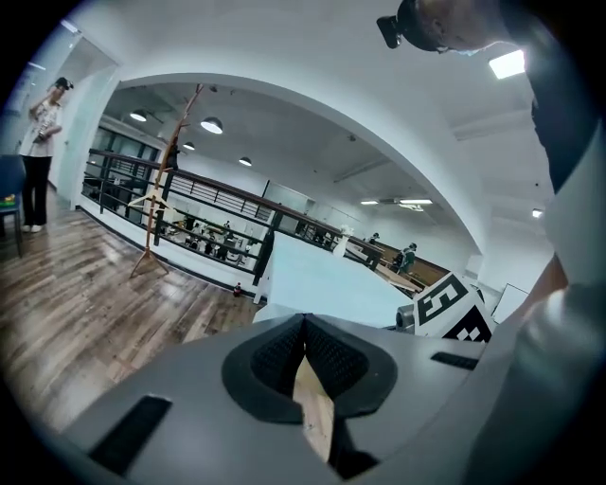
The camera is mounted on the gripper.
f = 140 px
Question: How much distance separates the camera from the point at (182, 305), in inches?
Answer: It's about 34.7 inches away.

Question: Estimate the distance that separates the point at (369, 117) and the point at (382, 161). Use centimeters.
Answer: I'd say 284.2 centimeters.

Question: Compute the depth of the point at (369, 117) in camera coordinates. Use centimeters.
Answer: It's 118.1 centimeters away.

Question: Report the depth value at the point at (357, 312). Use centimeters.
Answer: Estimated at 42.9 centimeters.

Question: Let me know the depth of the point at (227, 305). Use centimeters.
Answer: It's roughly 114.6 centimeters from the lens.

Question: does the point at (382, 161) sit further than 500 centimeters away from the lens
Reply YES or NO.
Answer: NO.

